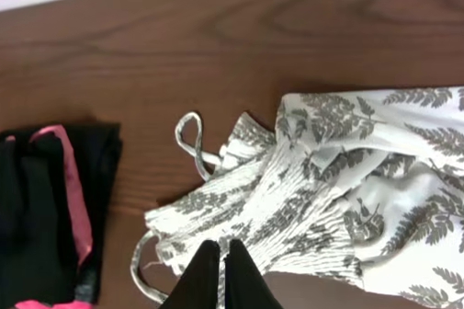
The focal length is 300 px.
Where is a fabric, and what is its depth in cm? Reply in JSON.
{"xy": [361, 202], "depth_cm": 28.2}
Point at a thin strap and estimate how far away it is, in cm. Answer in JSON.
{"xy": [202, 157], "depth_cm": 36.2}
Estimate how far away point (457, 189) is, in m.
0.27
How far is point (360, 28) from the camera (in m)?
0.36
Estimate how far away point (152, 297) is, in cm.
33.9
